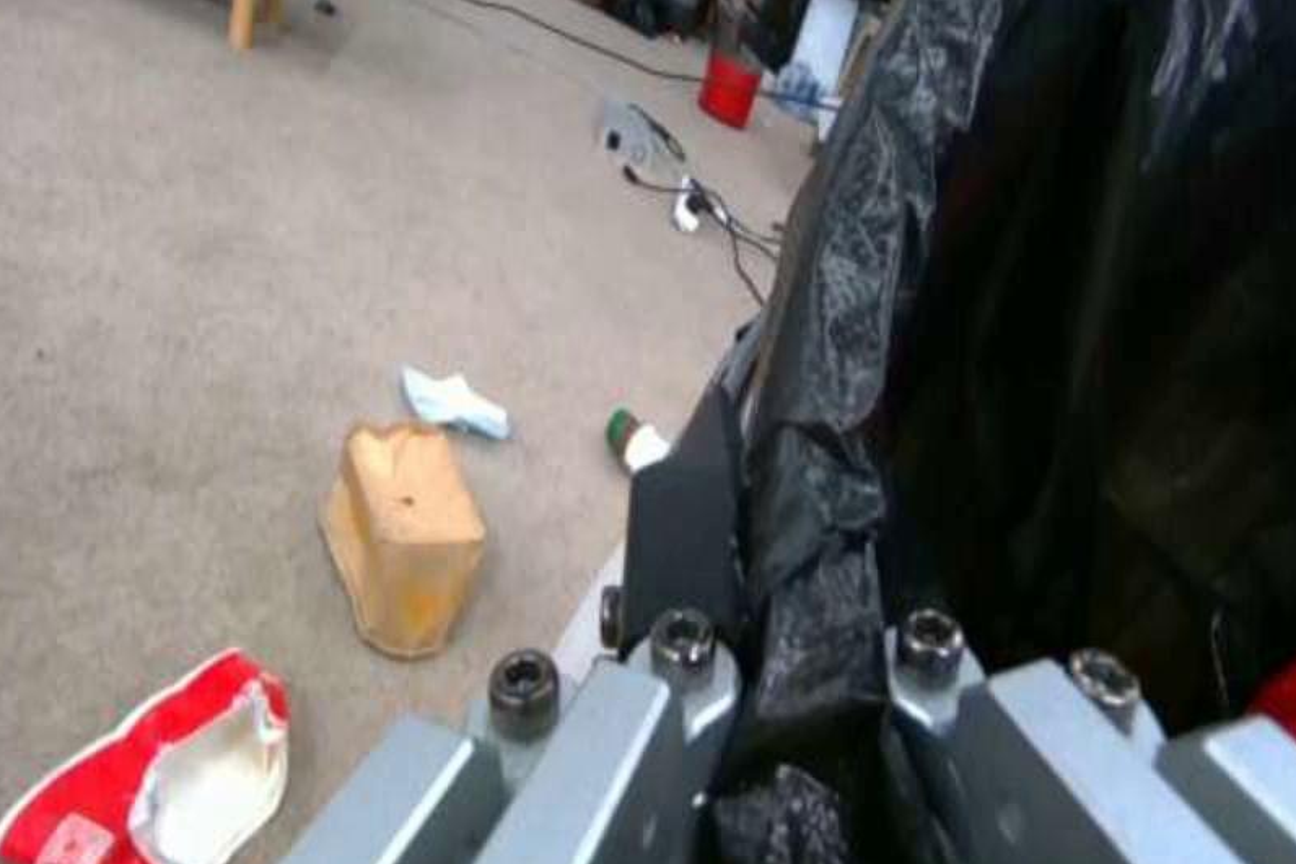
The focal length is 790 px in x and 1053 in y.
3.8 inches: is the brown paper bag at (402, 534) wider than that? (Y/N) Y
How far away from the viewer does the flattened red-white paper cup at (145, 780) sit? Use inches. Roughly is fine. 18 inches
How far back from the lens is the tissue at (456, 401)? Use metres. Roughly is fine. 0.90 metres
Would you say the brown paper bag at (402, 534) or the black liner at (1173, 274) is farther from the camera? The brown paper bag
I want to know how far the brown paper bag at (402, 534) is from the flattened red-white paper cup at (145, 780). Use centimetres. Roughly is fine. 23 centimetres
